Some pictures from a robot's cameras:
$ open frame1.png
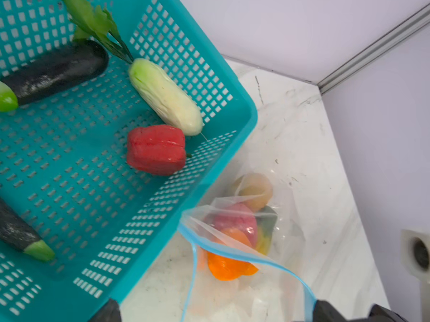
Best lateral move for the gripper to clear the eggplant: right.
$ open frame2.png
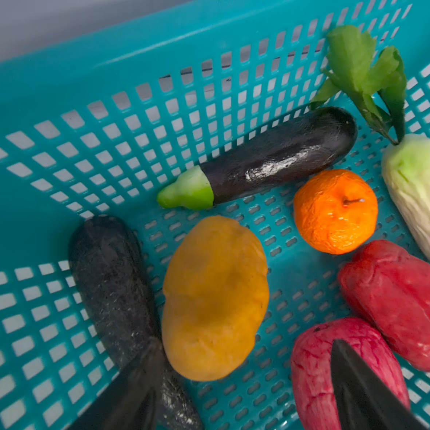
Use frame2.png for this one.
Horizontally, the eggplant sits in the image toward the right.
